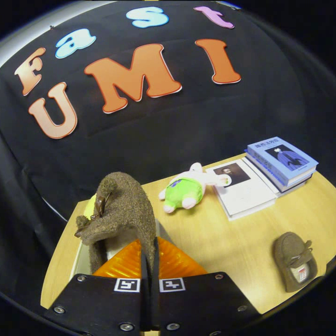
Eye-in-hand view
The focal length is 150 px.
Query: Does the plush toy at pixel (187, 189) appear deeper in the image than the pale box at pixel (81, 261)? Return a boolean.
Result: true
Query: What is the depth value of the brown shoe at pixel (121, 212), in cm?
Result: about 13.5 centimeters
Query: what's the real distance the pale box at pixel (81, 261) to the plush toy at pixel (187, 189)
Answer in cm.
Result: about 35.2 centimeters
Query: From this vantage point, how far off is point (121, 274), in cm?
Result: about 7.2 centimeters
